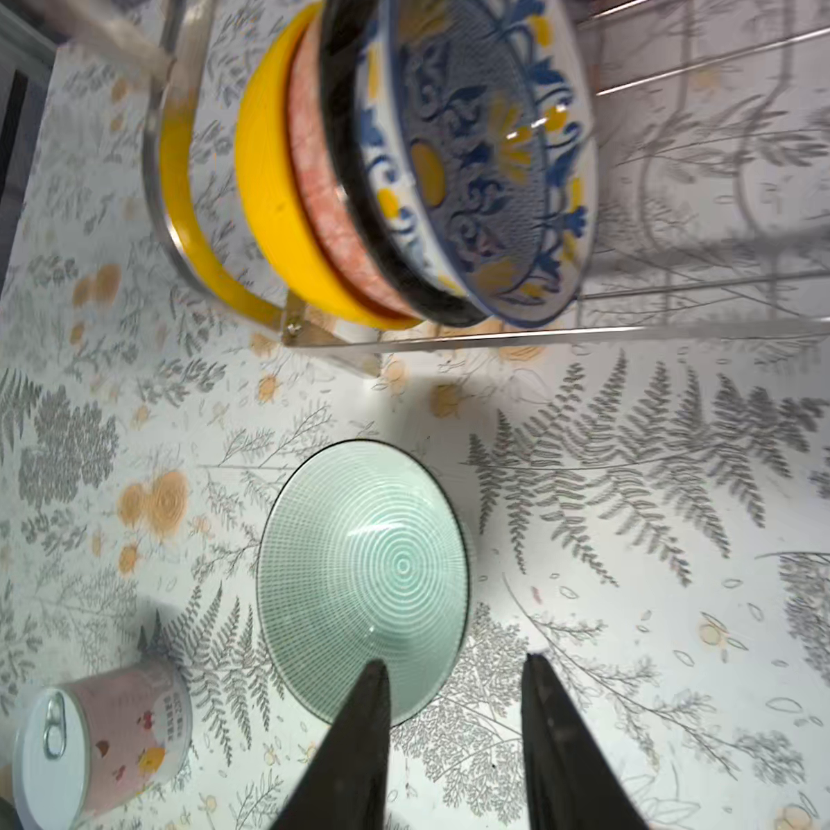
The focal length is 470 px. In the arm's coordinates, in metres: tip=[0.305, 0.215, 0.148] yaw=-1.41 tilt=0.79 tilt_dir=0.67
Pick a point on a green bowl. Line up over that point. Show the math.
Green bowl: pixel (360, 573)
Going straight down, the gripper lands at: (583, 596)
Gap right in the picture: about -0.119 m
Gap up in the picture: about 0.003 m
Picture right, in the arm's axes = (cos(yaw), sin(yaw)) = (cos(-1.41), sin(-1.41)) = (0.160, -0.987)
Picture up, in the arm's axes = (-sin(yaw), cos(yaw)) = (0.987, 0.160)
Move = gap right * picture right + gap up * picture up = -0.119 * (0.160, -0.987) + 0.003 * (0.987, 0.160) = (-0.016, 0.118) m
New position = tip + move = (0.305, 0.215) + (-0.016, 0.118) = (0.289, 0.333) m
Distance to move = sqrt((-0.016)^2 + 0.118^2) = 0.119 m
Lined up before the move (within 0.02 m)? 0.119 >= 0.02, so no
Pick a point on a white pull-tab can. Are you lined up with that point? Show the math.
White pull-tab can: pixel (96, 741)
Going straight down, the gripper lands at: (583, 596)
Gap right in the picture: about -0.260 m
Gap up in the picture: about -0.083 m
Picture right, in the arm's axes = (cos(yaw), sin(yaw)) = (cos(-1.41), sin(-1.41)) = (0.160, -0.987)
Picture up, in the arm's axes = (-sin(yaw), cos(yaw)) = (0.987, 0.160)
Move = gap right * picture right + gap up * picture up = -0.260 * (0.160, -0.987) + (-0.083) * (0.987, 0.160) = (-0.124, 0.243) m
New position = tip + move = (0.305, 0.215) + (-0.124, 0.243) = (0.181, 0.458) m
Distance to move = sqrt((-0.124)^2 + 0.243^2) = 0.273 m
Lined up (within 0.02 m)? 0.273 >= 0.02, so no
